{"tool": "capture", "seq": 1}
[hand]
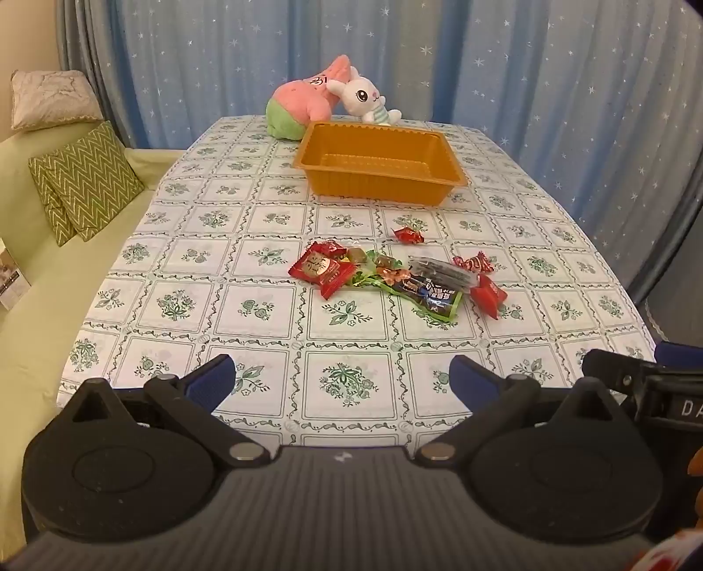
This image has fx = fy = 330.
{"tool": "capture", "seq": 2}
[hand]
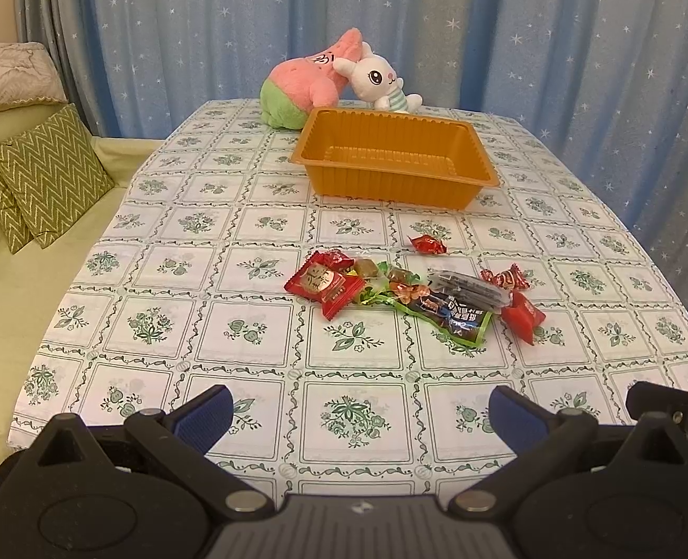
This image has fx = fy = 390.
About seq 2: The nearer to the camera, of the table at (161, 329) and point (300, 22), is the table at (161, 329).
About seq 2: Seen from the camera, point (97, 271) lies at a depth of forty centimetres.
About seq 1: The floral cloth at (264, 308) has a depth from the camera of thirty-five centimetres.
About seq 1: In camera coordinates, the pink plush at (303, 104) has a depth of sixty-two centimetres.
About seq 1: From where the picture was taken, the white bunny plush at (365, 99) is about sixty-five centimetres away.
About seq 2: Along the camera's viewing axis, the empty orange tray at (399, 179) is forty-nine centimetres out.
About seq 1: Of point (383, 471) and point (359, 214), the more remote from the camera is point (359, 214).
